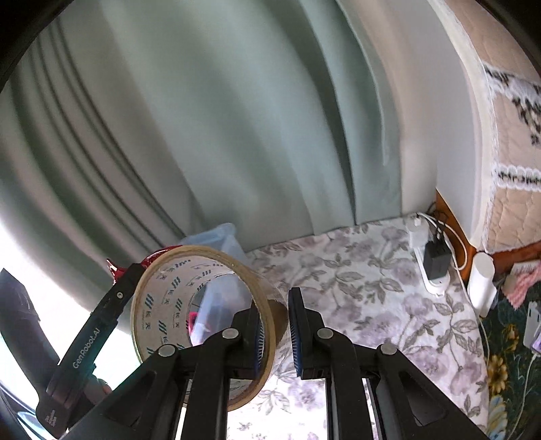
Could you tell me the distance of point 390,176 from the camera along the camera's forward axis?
396 millimetres

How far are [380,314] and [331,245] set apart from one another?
0.740 ft

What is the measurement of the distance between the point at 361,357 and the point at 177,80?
18.14 inches

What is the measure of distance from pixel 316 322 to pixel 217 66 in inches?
15.78

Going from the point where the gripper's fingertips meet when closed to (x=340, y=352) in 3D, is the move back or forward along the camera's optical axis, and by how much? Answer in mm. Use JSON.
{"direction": "back", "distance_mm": 62}

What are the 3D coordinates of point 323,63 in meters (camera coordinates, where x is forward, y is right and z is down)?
(0.247, 0.083, -0.288)

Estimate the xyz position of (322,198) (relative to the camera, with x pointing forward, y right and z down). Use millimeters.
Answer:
(440, 107, -86)

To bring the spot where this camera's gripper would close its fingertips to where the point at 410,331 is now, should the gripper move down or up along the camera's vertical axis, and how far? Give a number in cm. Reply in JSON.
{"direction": "down", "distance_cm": 12.6}

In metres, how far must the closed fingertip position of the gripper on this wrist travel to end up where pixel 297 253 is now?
0.420

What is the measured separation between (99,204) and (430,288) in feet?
2.412

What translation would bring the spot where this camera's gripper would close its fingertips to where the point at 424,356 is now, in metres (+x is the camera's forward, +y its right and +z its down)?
(0.102, 0.247, 0.159)

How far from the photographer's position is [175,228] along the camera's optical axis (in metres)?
0.577

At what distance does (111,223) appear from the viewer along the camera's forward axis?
0.397 metres

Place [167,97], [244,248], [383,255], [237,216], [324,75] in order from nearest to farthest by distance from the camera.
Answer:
[324,75] < [167,97] < [383,255] < [237,216] < [244,248]

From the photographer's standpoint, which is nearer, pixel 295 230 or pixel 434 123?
pixel 434 123

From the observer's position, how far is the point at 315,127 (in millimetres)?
323

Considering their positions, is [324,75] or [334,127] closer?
[324,75]

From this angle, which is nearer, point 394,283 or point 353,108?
point 353,108

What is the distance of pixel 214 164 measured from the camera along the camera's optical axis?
1.365 feet

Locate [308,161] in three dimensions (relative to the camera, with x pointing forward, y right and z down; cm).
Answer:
(38.0, 6.8, -14.7)

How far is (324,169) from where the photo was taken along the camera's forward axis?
1.264 feet

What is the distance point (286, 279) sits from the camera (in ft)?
1.628

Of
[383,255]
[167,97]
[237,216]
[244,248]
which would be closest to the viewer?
[167,97]

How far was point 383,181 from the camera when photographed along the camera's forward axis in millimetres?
403

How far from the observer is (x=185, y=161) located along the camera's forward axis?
41.6 cm

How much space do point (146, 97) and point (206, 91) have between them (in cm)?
14.5

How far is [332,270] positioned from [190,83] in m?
0.493
